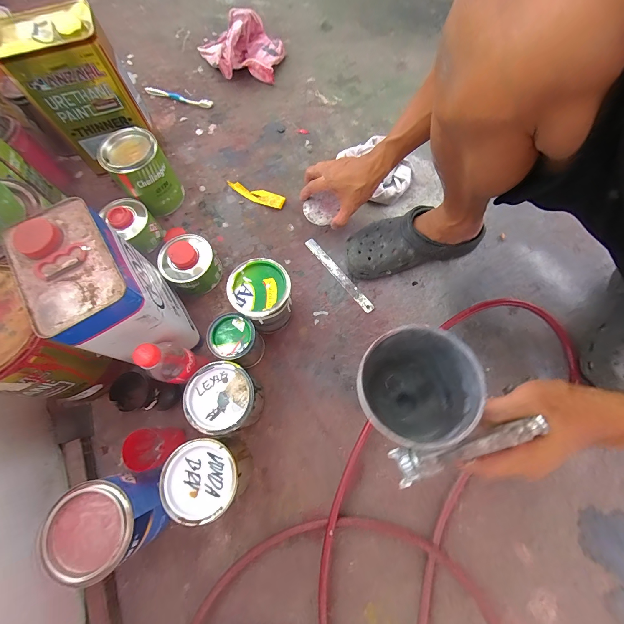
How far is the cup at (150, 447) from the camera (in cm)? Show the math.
Edge pixels: (120, 455), (186, 439)
Actual span across the line of sight ≈ 10.5 cm
Apparent span = √((186 − 120)² + (455 − 439)²) = 68 px
Focal length ≈ 310 px
Depth = focal length × actual span ÷ apparent span = 310 × 10.5 ÷ 68 = 47.9 cm
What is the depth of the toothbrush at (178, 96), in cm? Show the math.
Edge pixels: (144, 90), (213, 105)
Actual span across the line of sight ≈ 18.1 cm
Apparent span = √((213 − 144)² + (105 − 90)²) = 71 px
Depth = focal length × actual span ÷ apparent span = 310 × 18.1 ÷ 71 = 79.0 cm
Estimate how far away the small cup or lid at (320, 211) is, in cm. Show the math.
Edge pixels: (302, 208), (339, 208)
Actual span across the line of sight ≈ 7.3 cm
Apparent span = 339 − 302 = 37 px
Depth = focal length × actual span ÷ apparent span = 310 × 7.3 ÷ 37 = 61.2 cm
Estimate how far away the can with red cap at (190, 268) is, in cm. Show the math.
Edge pixels: (156, 264), (221, 264)
Actual span across the line of sight ≈ 12.3 cm
Apparent span = 221 − 156 = 65 px
Depth = focal length × actual span ÷ apparent span = 310 × 12.3 ÷ 65 = 58.7 cm
